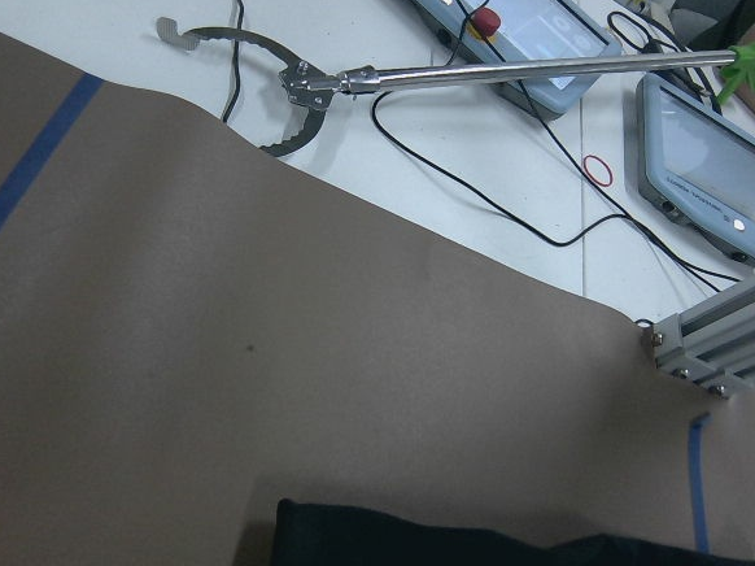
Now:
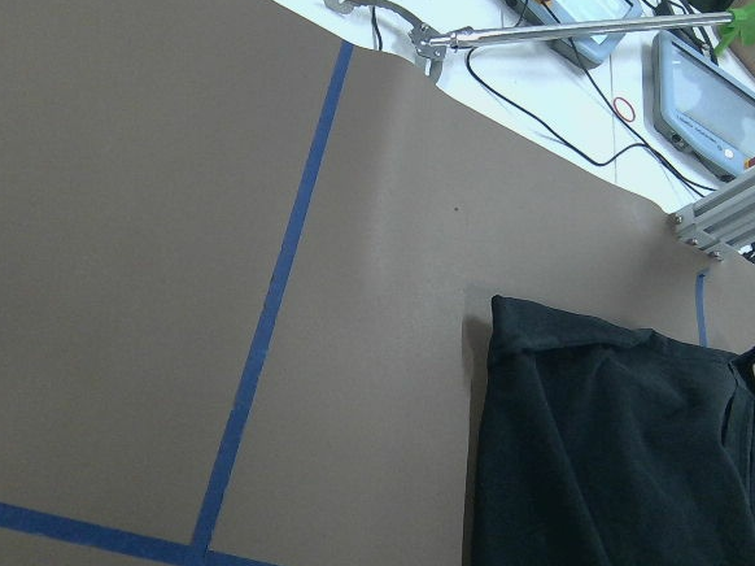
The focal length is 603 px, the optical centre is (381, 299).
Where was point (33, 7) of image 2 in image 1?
out of view
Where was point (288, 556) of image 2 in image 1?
out of view
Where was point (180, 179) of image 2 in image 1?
out of view
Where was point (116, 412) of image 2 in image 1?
out of view
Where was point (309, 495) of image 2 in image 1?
out of view
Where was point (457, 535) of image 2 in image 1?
out of view
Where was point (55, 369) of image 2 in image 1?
out of view
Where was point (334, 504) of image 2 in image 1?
out of view
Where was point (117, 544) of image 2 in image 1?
out of view
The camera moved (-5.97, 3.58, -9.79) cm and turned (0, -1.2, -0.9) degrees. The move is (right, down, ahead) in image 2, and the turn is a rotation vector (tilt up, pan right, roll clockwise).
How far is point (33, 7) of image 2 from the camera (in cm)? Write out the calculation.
Match in image 1: out of view, so can't triangulate
Estimated depth ≈ 37.7 cm
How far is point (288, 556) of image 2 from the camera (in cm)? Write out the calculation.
Match in image 1: out of view, so can't triangulate
Estimated depth ≈ 32.1 cm
